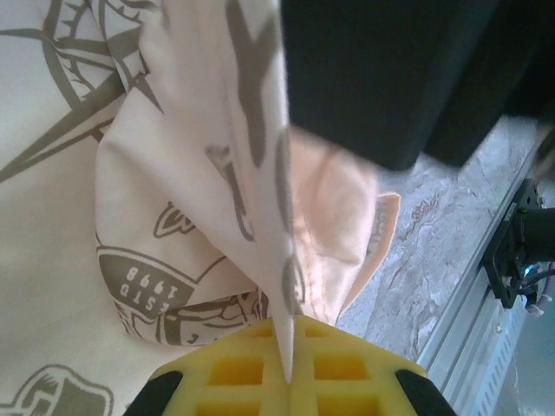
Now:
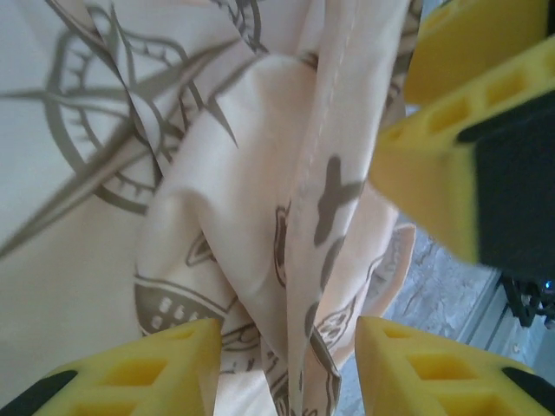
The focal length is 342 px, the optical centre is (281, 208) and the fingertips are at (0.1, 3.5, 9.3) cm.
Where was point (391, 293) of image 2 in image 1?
[375, 263]
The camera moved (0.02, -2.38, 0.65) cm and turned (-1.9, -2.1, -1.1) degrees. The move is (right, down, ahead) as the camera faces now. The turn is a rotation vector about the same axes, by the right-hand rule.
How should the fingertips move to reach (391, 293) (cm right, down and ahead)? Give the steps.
Same point in image 1: (375, 263)
Lens distortion: small
With the camera's turn undone = (375, 263) rotated by (1.9, 2.1, 1.1) degrees = (387, 254)
Shift in y = 254 − 293 = -39 px
Pixels from centre = 254 − 208 = 46 px
Depth = (focal length × move down − pixels from centre × move ahead) / shift = (342 × (-2.38) − 46 × 0.65) / (-39) = (-813.96 − 29.9) / (-39) = -843.86 / (-39) = 21.6 cm
Right of the camera = (x − centre x) × depth / focal length = (391 − 281) × 21.6 / 342 = 6.9 cm
Down from the camera = (y − centre y) × depth / focal length = (293 − 208) × 21.6 / 342 = 5.4 cm
Offset = (right, down, depth) − fingertips = (6.9, 5.4, 21.6) − (0.1, 3.5, 9.3) = (6.8, 1.9, 12.3) cm
Would the fingertips close on that exact spot? no
